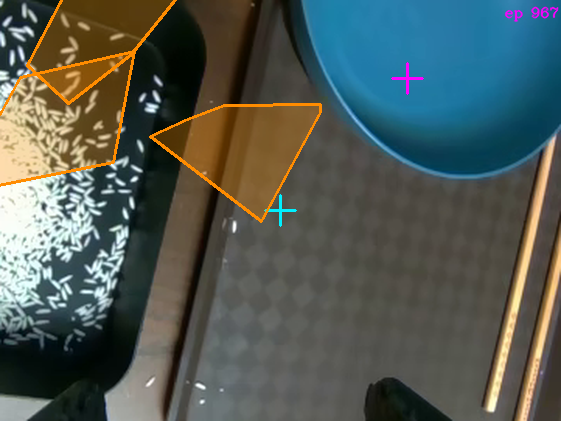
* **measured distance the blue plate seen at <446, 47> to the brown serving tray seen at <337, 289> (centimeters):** 17
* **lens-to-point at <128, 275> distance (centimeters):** 26
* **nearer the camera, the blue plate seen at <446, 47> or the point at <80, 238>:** point at <80, 238>
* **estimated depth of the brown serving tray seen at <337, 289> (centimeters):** 31
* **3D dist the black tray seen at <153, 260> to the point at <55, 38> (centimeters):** 12
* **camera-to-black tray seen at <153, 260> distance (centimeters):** 24
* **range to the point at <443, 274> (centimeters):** 35
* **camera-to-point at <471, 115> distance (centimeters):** 33
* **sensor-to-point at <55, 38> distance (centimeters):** 24
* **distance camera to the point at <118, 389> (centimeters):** 26
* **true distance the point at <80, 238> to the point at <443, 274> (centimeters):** 23
